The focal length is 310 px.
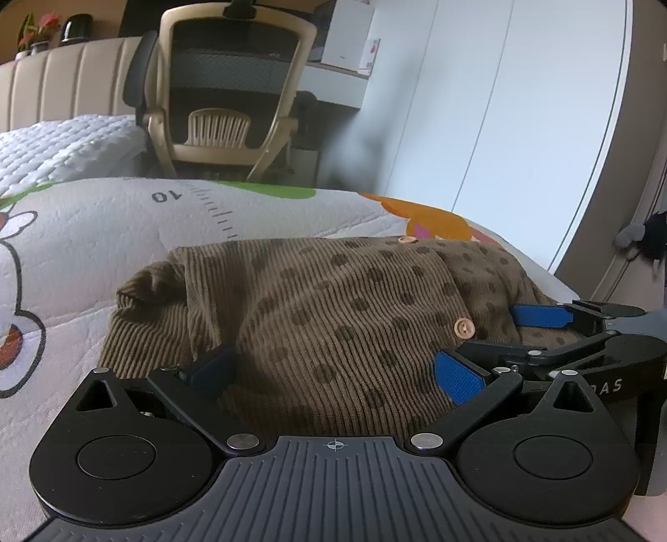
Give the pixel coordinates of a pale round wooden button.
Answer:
(464, 327)

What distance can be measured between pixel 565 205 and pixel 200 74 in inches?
41.12

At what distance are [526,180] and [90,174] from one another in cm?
94.9

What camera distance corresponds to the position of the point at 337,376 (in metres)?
0.118

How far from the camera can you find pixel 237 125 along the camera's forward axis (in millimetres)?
839

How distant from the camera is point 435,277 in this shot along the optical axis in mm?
158

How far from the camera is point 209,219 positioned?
0.904 ft

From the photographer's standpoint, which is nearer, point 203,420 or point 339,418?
point 203,420

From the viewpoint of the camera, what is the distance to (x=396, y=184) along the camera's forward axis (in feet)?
3.989

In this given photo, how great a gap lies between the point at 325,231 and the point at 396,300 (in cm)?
17.6

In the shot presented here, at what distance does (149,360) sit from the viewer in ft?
0.372

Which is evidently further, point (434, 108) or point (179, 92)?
point (434, 108)

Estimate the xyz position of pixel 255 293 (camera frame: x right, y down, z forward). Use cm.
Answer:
(-3.6, 0.8, 14.0)

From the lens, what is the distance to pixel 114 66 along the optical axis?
82.1cm

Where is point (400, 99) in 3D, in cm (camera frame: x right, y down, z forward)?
(28.0, -74.3, 114.9)

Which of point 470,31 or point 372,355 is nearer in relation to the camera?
point 372,355

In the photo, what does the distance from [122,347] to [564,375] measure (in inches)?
6.80

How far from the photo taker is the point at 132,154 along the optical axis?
0.616 metres
